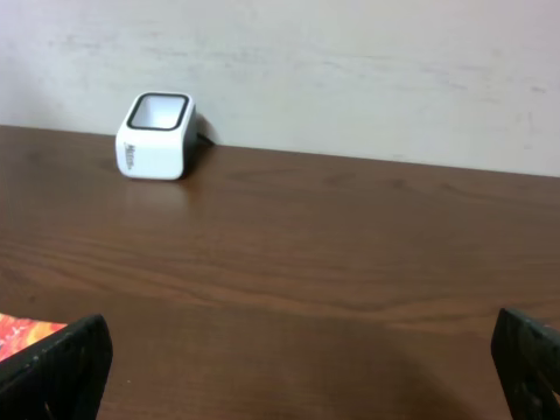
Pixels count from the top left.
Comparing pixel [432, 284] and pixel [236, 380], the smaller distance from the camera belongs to pixel [236, 380].
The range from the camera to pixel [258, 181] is 51.1 cm.
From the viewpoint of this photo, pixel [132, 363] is 27.5 cm away.
